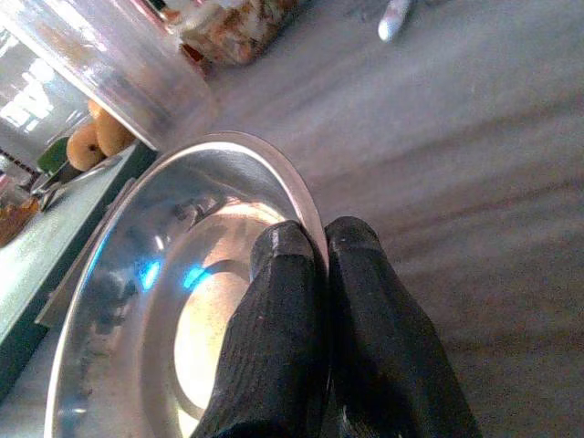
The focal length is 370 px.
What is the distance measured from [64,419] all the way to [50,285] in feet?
0.655

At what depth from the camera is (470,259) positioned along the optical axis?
112 millimetres

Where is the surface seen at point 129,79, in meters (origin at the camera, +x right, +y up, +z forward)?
(-0.139, 0.115, 0.313)

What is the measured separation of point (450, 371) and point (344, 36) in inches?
10.24

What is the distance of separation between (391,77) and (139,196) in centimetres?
14.3

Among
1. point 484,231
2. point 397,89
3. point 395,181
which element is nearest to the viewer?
point 484,231

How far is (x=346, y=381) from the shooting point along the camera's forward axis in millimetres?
62

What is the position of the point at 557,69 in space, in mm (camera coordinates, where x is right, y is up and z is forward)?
(94, 51, 131)

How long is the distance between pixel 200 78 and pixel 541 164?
29.4 cm

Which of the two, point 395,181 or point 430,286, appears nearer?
point 430,286

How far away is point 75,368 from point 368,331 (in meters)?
0.153

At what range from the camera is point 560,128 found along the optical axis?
11.7 cm

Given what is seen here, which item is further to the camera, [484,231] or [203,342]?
[203,342]

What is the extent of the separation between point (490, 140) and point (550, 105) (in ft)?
0.068

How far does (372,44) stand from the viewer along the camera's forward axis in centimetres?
23.4

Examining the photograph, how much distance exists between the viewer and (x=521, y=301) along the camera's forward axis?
0.096 m

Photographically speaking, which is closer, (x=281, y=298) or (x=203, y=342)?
(x=281, y=298)

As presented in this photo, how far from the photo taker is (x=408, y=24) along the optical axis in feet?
0.719

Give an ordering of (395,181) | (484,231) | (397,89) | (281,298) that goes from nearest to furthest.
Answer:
(281,298)
(484,231)
(395,181)
(397,89)

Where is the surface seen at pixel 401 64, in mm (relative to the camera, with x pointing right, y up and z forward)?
(58, 82, 199)

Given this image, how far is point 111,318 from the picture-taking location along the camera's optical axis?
0.171 metres

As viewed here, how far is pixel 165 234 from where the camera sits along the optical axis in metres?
0.176

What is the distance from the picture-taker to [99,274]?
0.556 ft
